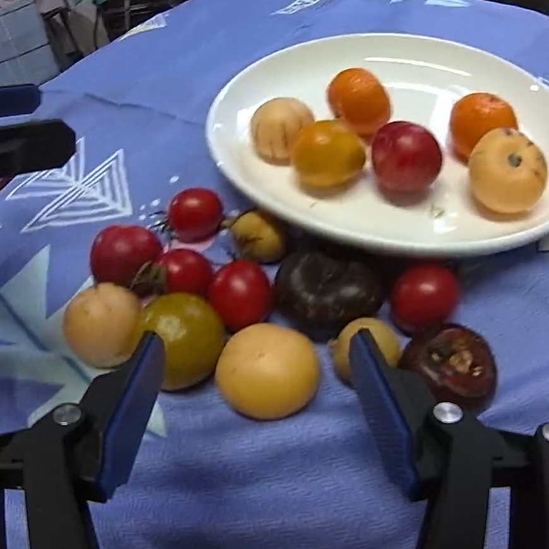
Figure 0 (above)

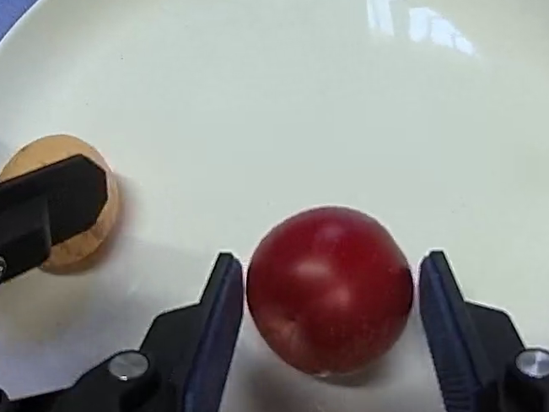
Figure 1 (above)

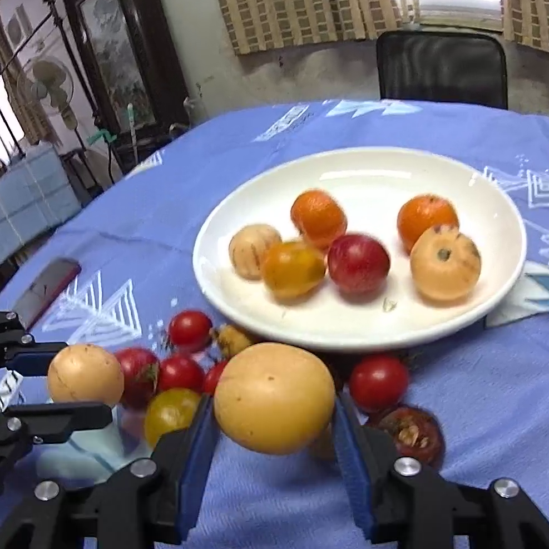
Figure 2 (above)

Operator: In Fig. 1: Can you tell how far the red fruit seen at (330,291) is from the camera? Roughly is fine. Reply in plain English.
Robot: Along the camera's viewing axis, the red fruit seen at (330,291) is 4 in out.
